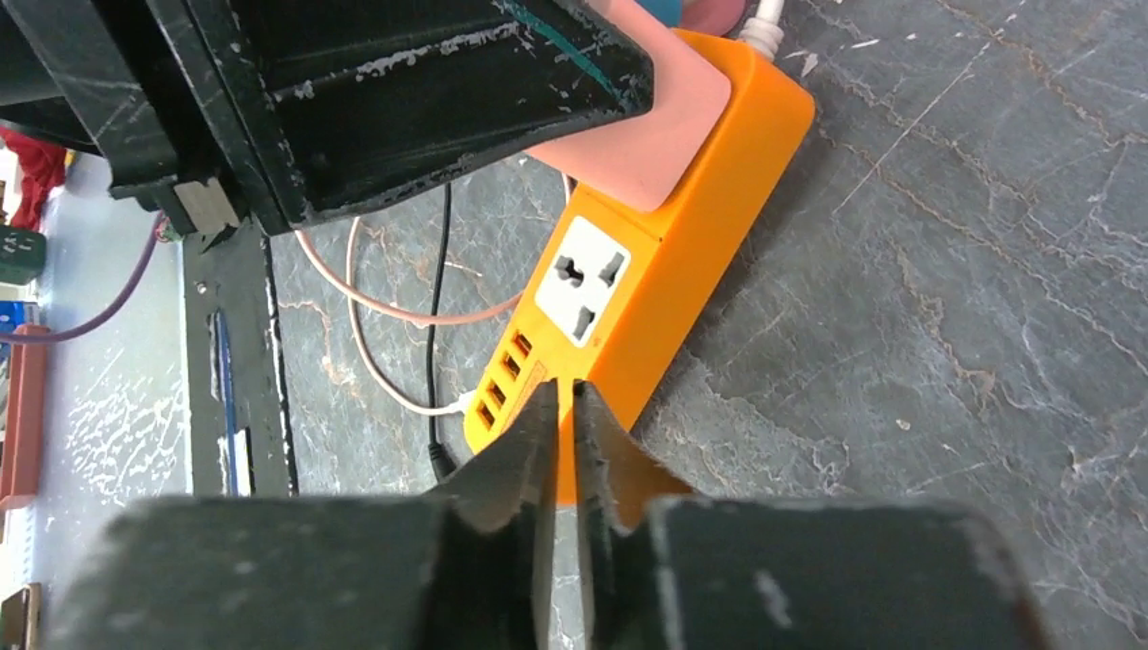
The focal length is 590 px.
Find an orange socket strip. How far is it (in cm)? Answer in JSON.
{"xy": [680, 240], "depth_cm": 16.3}
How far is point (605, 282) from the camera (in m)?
0.17
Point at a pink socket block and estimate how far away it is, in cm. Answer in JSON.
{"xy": [627, 156], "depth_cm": 14.4}
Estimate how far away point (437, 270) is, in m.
0.29
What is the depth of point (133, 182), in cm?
9.3
